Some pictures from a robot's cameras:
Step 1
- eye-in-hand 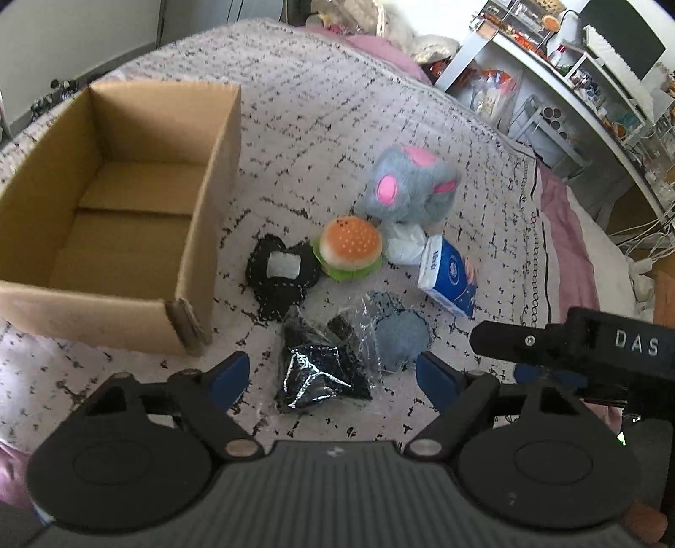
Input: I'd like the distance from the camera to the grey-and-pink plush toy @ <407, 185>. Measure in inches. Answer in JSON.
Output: {"result_in": 9.8}
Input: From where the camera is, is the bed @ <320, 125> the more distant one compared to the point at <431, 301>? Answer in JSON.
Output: {"result": true}
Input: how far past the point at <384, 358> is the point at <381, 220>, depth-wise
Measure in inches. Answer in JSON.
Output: {"result_in": 2.7}
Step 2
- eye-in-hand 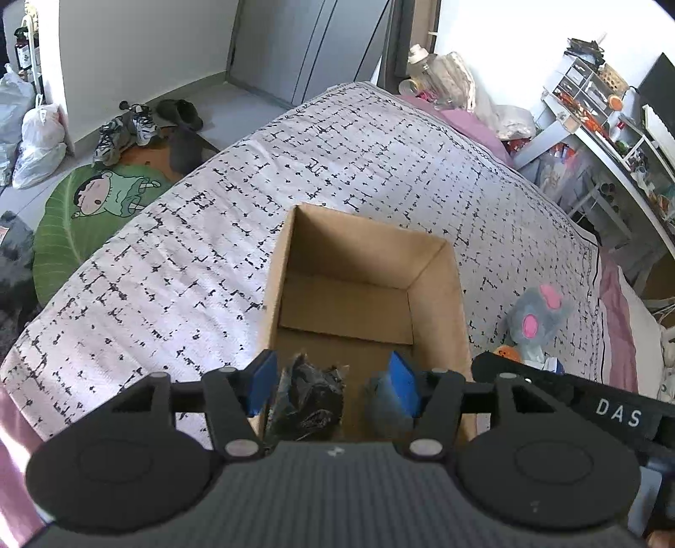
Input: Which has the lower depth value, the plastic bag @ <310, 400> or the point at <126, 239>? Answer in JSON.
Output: {"result": "plastic bag @ <310, 400>"}
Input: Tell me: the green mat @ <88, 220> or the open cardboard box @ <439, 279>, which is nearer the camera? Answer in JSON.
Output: {"result": "open cardboard box"}
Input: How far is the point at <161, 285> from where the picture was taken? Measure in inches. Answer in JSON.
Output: {"result_in": 10.7}
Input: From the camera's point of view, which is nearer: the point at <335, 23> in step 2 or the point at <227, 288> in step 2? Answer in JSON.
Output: {"result": "point at <227, 288> in step 2"}
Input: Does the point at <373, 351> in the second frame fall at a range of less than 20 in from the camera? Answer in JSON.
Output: {"result": true}
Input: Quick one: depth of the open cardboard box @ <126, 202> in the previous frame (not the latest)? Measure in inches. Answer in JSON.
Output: {"result_in": 8.8}
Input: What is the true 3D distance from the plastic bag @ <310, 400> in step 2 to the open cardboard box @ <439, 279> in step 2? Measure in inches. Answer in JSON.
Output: {"result_in": 6.4}
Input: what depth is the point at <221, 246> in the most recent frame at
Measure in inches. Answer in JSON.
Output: {"result_in": 12.6}
